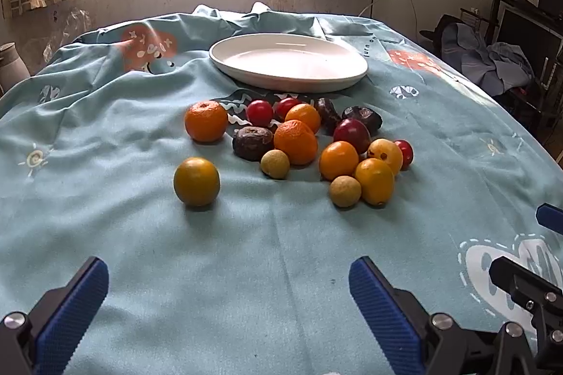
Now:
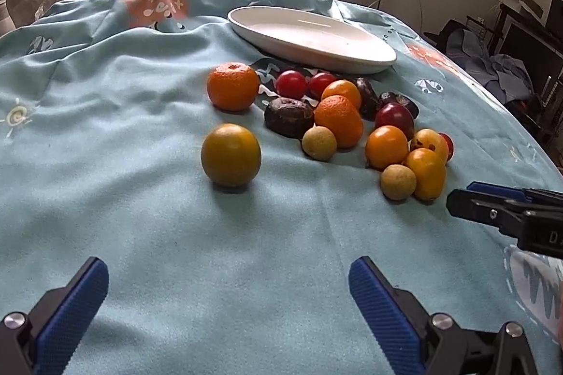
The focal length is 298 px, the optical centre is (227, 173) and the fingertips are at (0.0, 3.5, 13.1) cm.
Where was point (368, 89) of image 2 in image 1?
[328, 108]
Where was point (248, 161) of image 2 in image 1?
[207, 186]
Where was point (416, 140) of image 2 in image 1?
[369, 151]
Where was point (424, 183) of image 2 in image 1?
[370, 190]
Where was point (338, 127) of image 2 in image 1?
[291, 149]
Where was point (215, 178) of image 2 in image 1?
[185, 201]
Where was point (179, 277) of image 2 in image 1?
[155, 275]
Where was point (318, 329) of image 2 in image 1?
[254, 312]
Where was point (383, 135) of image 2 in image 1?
[334, 150]
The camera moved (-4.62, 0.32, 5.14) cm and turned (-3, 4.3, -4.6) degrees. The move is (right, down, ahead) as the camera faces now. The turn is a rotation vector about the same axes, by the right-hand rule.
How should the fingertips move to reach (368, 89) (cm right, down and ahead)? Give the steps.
Match in image 1: (328, 108)
Lens distortion: too large to triangulate
Depth by eye ≈ 26.2 cm
Right of the camera ≈ 13.8 cm
Down from the camera ≈ -8.3 cm
Offset = (right, down, depth) - fingertips = (13.8, -8.3, 26.2) - (0.0, 3.5, 13.1) = (13.8, -11.8, 13.1) cm
Would closing now pinch that exact spot? no
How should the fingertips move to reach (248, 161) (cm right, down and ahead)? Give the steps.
Match in image 1: (207, 186)
Lens distortion: small
With the camera's turn undone = (207, 186) rotated by (3, -4.3, 4.6) degrees = (184, 168)
Disparity in x = 184 - 248 = -64 px
Pixels from centre = 184 - 227 = -43 px
Depth = (focal length · move right - pixels from centre · move ahead) / disparity = (298 · (-4.62) - (-43) · 5.14) / (-64) = (-1376.76 - (-221.02)) / (-64) = -1155.74 / (-64) = 18.1 cm
Right of the camera = (x - centre x) · depth / focal length = (248 - 227) · 18.1 / 298 = 1.3 cm
Down from the camera = (y - centre y) · depth / focal length = (161 - 173) · 18.1 / 298 = -0.7 cm
Offset = (right, down, depth) - fingertips = (1.3, -0.7, 18.1) - (0.0, 3.5, 13.1) = (1.3, -4.2, 5.0) cm
Would closing now pinch that exact spot? no
